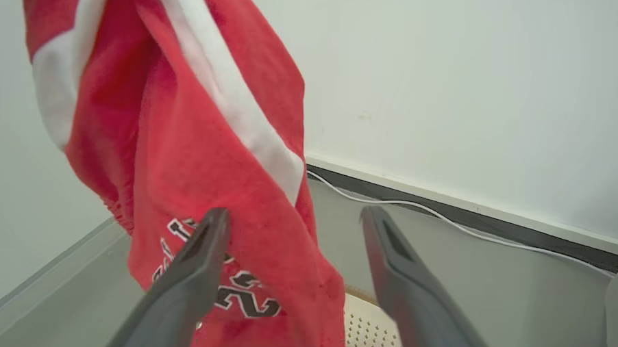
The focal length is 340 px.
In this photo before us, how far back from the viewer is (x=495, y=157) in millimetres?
579

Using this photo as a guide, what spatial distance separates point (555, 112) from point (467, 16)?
7.22 inches

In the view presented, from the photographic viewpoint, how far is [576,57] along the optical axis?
459mm

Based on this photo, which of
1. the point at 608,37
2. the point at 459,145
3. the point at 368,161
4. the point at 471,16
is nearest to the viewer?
the point at 608,37

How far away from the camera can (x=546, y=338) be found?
0.510 meters

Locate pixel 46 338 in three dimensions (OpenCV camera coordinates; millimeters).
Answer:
(-387, 245, 458)

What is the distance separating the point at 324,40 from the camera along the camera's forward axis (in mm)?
659

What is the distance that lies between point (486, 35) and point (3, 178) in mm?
701

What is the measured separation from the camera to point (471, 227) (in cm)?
65.6

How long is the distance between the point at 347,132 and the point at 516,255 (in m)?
0.389

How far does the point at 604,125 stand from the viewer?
47.4 cm

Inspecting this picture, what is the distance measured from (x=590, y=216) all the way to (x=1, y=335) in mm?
918

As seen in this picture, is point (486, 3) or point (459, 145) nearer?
point (486, 3)

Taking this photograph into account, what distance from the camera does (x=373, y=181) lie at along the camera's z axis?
0.748 meters

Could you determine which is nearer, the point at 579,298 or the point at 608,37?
the point at 608,37

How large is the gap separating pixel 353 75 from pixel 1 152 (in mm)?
570

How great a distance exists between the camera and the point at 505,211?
2.000 feet

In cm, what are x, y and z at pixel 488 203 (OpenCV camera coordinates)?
(31.8, 5.4, 62.2)

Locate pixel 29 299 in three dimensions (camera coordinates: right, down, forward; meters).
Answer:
(-0.445, 0.201, 0.493)

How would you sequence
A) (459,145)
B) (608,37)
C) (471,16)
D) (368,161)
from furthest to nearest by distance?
(368,161) > (459,145) > (471,16) > (608,37)

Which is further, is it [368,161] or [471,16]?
[368,161]

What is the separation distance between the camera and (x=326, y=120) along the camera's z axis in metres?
0.745

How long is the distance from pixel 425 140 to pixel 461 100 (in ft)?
0.313
